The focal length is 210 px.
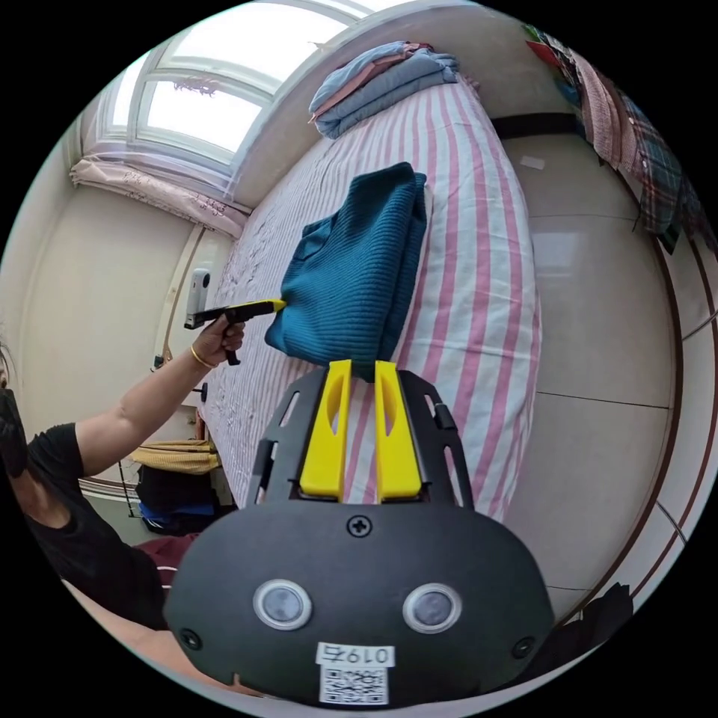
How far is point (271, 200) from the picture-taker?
1192mm

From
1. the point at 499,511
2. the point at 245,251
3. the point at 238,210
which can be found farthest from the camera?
the point at 238,210

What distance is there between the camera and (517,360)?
0.179 meters

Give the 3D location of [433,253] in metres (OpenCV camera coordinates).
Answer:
(0.090, -0.142, 0.237)

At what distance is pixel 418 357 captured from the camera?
0.227 metres

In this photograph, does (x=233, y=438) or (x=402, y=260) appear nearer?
(x=402, y=260)

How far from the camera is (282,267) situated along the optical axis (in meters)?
0.632

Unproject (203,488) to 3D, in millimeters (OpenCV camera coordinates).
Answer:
(-1448, 1107, 1377)

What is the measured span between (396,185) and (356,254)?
12.0 cm

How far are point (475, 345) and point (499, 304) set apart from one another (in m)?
0.053

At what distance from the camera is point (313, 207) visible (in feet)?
1.858

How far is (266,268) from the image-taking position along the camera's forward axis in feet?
2.530

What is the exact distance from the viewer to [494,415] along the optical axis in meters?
0.180

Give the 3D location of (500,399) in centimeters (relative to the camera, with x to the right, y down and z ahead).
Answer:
(13.6, 3.4, 18.0)

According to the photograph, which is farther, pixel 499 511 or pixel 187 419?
pixel 187 419

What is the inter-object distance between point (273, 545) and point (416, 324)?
0.774ft

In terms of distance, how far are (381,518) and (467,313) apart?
21.1 cm

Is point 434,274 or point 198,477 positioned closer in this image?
point 434,274

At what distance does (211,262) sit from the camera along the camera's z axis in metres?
1.827

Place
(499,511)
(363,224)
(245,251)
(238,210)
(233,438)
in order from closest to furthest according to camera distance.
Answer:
(499,511), (363,224), (233,438), (245,251), (238,210)

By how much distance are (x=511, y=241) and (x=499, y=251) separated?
2.4 centimetres

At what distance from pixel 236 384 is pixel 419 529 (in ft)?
3.065

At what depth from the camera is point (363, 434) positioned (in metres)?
0.233
